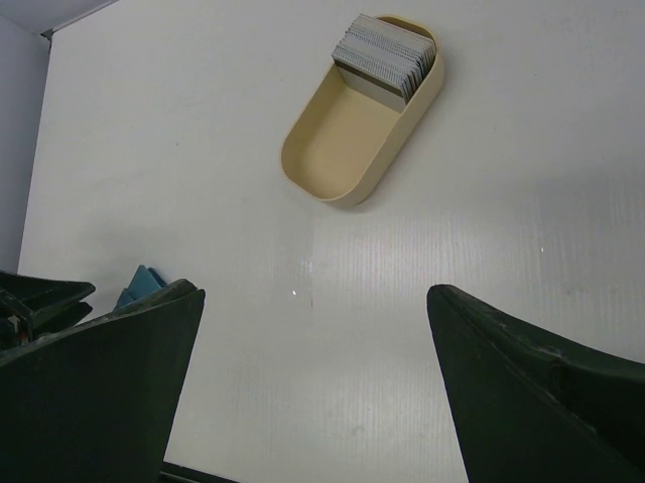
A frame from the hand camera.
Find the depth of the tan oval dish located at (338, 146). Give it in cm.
Depth: 42.3 centimeters.
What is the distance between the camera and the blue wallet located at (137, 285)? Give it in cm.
52.4 centimeters, roughly.
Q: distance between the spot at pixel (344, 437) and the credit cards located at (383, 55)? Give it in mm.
Just about 355 millimeters.
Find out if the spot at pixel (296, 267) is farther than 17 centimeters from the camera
yes
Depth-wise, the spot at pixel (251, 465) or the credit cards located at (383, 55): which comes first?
I'd say the credit cards located at (383, 55).
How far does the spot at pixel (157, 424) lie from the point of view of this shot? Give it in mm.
Roughly 110 millimeters.
